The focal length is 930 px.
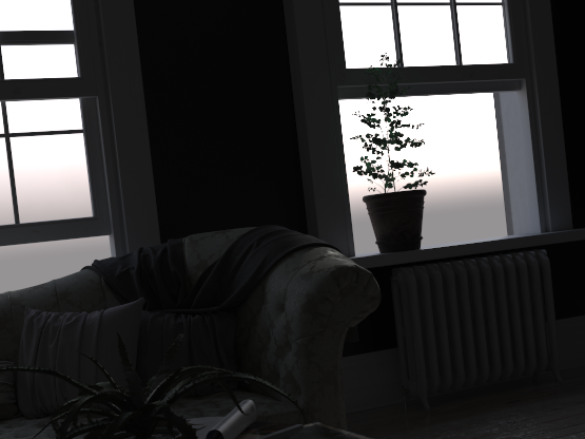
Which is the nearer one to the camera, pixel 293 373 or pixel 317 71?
pixel 293 373

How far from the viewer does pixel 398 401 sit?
5.59m

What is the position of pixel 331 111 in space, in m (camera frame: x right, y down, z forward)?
(0.22, -0.62, 5.40)

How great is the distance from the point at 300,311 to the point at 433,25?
280 centimetres

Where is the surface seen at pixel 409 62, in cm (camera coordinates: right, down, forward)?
(70, -94, 571)

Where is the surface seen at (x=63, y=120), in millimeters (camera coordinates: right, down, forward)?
(-1187, -510, 4847)

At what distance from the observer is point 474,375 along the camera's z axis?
5.42m

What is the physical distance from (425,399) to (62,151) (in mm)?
2418

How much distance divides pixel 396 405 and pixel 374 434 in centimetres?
72

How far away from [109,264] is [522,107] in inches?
121

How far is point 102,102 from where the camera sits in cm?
486

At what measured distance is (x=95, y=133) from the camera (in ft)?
16.0

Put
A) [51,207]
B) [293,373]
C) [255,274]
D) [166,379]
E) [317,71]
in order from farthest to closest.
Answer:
[317,71]
[51,207]
[255,274]
[293,373]
[166,379]

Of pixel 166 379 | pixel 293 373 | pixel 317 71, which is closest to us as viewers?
pixel 166 379

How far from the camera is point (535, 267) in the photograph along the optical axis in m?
5.65

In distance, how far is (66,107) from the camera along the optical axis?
4858mm

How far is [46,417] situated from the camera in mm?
3730

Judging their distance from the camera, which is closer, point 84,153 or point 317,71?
point 84,153

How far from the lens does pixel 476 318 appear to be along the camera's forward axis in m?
5.47

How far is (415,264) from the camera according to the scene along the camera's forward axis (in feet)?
18.8

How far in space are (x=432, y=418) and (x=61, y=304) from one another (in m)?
2.14

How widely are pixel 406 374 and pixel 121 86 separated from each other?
2.29 meters

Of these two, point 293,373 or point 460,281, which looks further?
point 460,281
